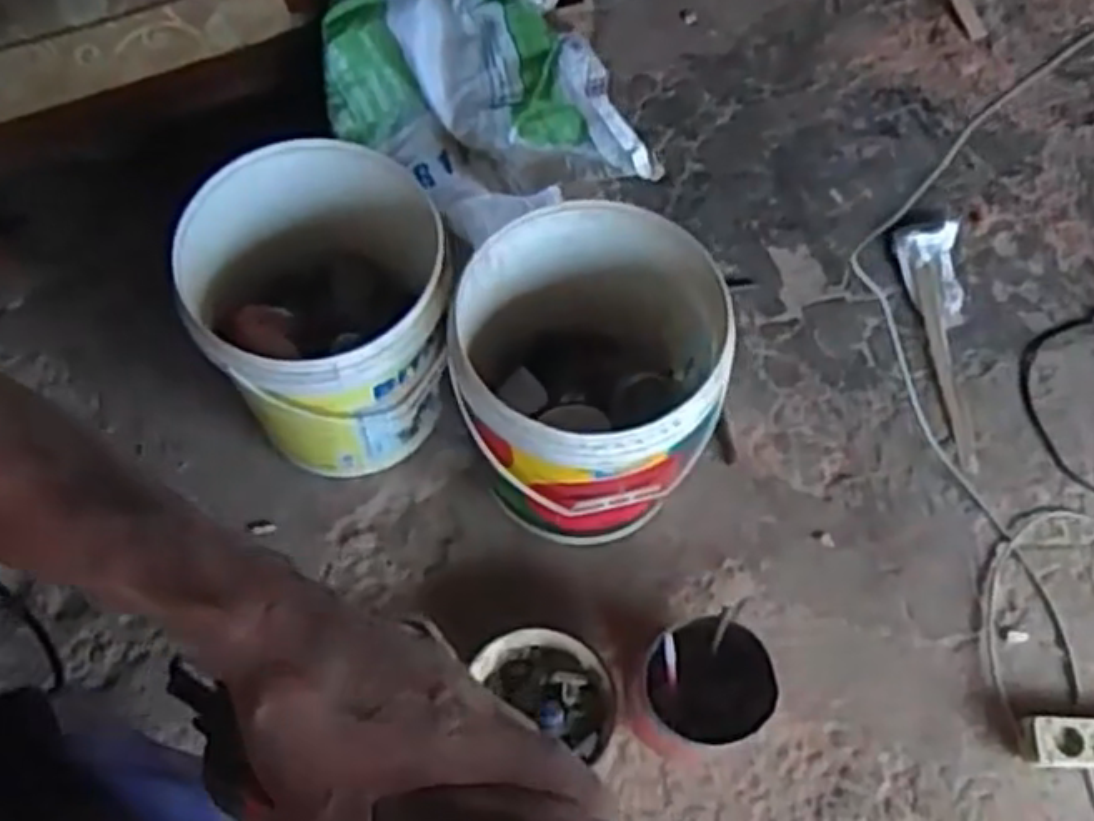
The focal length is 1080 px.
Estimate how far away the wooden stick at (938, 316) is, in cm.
156.0
